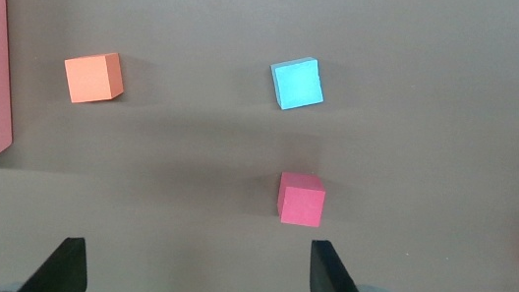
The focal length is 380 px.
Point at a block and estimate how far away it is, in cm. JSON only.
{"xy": [296, 78], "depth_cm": 52.4}
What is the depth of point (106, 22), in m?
0.579
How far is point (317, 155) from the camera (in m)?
0.609
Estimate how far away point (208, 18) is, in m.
0.572
